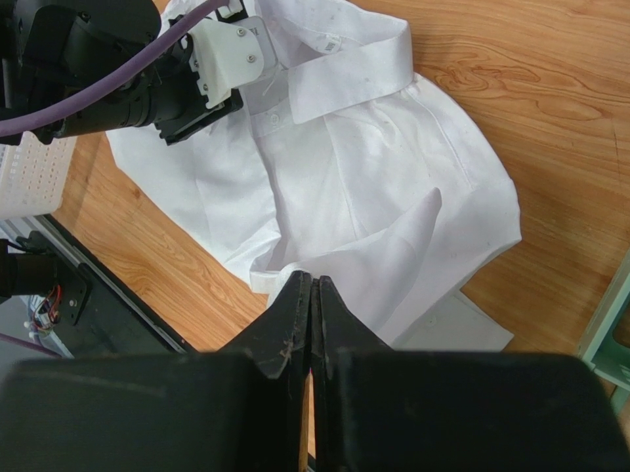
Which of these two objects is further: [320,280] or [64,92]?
[64,92]

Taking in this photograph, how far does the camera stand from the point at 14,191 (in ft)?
1.936

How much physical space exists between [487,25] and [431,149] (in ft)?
0.376

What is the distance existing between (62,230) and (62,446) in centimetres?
76.2

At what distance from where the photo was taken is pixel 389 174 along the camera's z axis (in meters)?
0.364

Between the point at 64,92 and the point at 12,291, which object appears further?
the point at 12,291

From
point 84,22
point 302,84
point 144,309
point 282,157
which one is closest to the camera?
point 84,22

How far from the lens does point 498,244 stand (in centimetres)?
27.4

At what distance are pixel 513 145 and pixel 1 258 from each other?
0.632 meters

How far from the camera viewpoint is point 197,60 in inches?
12.96

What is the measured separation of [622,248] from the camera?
0.933 feet

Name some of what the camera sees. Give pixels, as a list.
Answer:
- cloth (373,246)

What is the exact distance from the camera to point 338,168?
38.7cm

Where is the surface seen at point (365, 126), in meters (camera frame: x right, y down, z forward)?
(0.046, -0.098, 0.379)

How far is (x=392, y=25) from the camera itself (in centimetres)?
35.2

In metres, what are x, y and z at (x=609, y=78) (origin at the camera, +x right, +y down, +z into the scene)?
(0.210, -0.112, 0.297)

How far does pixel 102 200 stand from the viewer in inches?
24.20

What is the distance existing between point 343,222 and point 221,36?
0.181 meters
